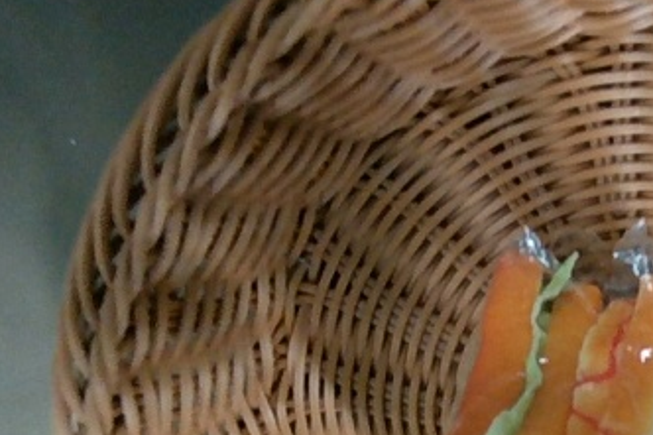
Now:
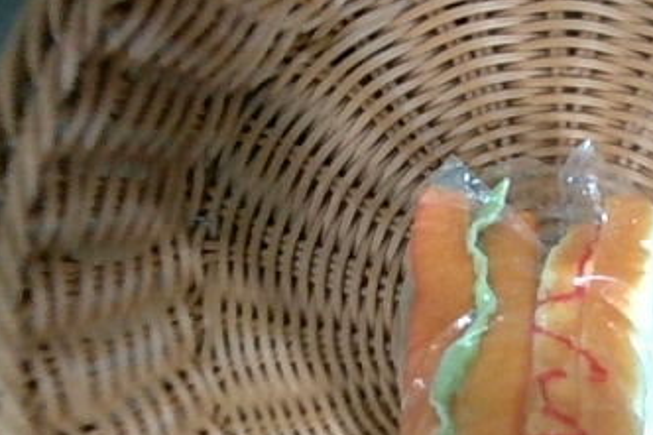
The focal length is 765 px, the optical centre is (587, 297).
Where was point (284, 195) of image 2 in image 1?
[392, 250]
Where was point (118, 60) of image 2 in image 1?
[265, 109]
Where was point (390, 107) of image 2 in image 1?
[515, 177]
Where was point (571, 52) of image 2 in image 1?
out of view
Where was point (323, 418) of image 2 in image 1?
out of view
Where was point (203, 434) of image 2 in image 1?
out of view
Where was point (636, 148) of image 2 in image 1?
out of view
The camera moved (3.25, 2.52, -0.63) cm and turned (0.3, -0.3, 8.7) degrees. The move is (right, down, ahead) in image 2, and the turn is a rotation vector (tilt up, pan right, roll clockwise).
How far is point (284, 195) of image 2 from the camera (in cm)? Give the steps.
In image 1: (392, 250)
Lens distortion: small
Without the rotation = (392, 250) rotated by (-0.3, 0.3, -8.7) degrees = (392, 284)
Shift in x = 392 − 284 = 108 px
Pixels from centre = 392 − 587 = -195 px
Depth = (focal length × move right − pixels from centre × move ahead) / shift = (765 × 3.25 − (-195) × (-0.63)) / 108 = (2486.25 − 122.85) / 108 = 2363.4 / 108 = 21.9 cm
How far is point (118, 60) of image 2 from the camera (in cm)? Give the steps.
In image 1: (265, 109)
Lens distortion: small
Without the rotation = (265, 109) rotated by (-0.3, 0.3, -8.7) degrees = (246, 164)
Shift in x = 246 − 118 = 128 px
Pixels from centre = 246 − 587 = -341 px
Depth = (focal length × move right − pixels from centre × move ahead) / shift = (765 × 3.25 − (-341) × (-0.63)) / 128 = (2486.25 − 214.83) / 128 = 2271.42 / 128 = 17.7 cm
